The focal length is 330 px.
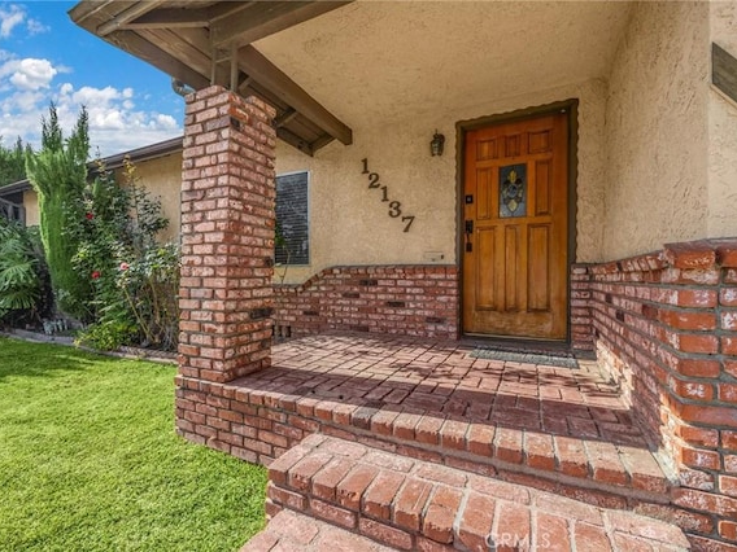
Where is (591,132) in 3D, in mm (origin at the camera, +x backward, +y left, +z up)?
(-2914, -1964, 1264)

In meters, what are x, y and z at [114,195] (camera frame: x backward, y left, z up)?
(-5.47, 4.20, 1.34)

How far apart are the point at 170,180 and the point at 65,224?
1.77 meters

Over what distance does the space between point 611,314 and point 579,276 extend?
0.87m

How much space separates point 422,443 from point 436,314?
2.13 metres

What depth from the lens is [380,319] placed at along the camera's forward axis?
376 cm

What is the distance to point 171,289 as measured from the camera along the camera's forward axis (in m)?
4.37

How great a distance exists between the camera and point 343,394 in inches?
74.2

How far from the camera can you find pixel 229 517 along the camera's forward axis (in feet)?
4.94

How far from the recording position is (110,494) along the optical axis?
5.39 ft

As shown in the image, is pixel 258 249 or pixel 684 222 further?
pixel 258 249

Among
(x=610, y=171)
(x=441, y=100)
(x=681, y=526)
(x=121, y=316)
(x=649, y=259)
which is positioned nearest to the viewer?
(x=681, y=526)

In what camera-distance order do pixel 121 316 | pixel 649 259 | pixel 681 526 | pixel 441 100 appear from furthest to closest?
pixel 121 316
pixel 441 100
pixel 649 259
pixel 681 526

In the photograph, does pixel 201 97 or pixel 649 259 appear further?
pixel 201 97

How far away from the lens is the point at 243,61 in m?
2.48

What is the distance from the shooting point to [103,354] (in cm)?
419

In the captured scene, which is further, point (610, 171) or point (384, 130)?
point (384, 130)

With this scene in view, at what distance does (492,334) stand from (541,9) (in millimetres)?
2666

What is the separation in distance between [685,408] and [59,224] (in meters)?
7.47

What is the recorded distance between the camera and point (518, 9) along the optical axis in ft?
6.91

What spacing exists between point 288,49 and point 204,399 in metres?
2.64

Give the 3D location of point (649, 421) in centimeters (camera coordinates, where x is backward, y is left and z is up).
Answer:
(-138, -117, -61)

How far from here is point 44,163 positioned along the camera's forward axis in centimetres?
535
